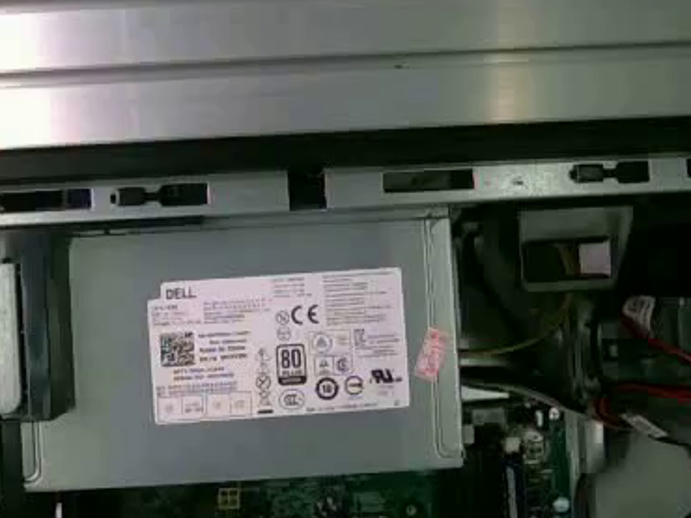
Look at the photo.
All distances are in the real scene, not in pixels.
Input: How far is pixel (169, 4) to pixel (449, 17)? Reply in plain English.
Output: Close to 14.7 centimeters.
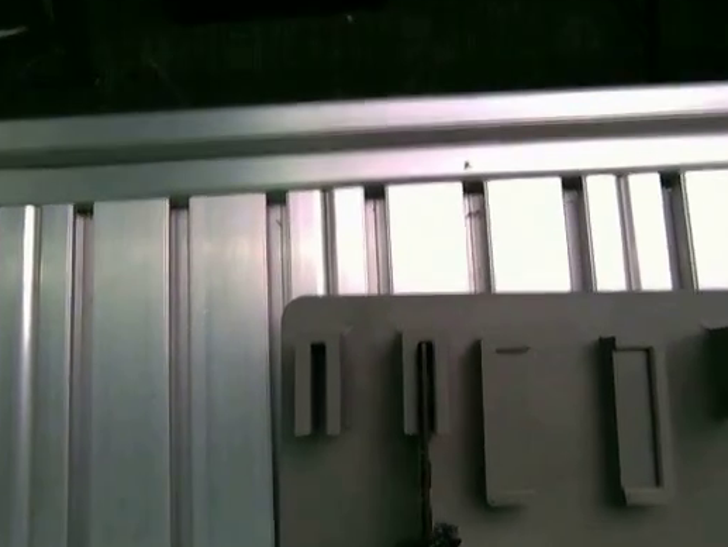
Input: How far is pixel (416, 150) to pixel (654, 339)? Reply in plain English.
Output: Close to 11.5 centimeters.
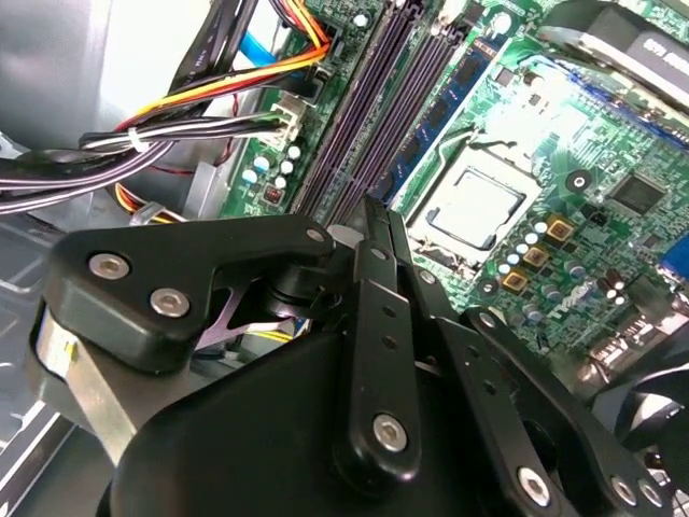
Input: How far is pixel (529, 78) to pixel (416, 112)? Reply in plain English.
Output: Close to 5.2 centimeters.
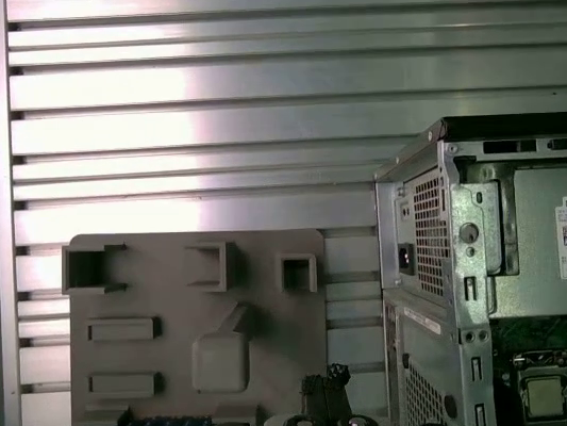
Input: How far is pixel (27, 299) to pixel (104, 353)? Reply in plain English.
Output: Close to 8.5 centimeters.
